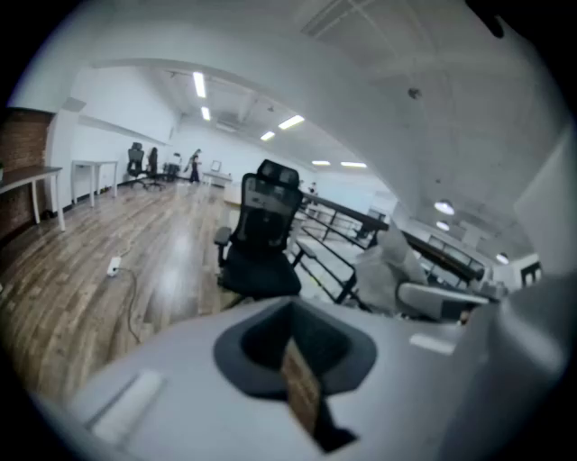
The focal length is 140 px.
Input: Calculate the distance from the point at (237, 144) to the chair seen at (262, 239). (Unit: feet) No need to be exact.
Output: I get 20 ft.
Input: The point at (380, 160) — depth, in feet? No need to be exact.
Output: Roughly 8 ft from the viewpoint.
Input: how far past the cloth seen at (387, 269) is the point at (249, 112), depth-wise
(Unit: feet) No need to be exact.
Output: Something like 12 ft.
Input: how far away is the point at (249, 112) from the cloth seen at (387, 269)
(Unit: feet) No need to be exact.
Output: Approximately 19 ft.
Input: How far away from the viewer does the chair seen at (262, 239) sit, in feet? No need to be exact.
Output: Looks like 4 ft.
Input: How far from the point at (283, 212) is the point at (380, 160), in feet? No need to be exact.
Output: 9 ft
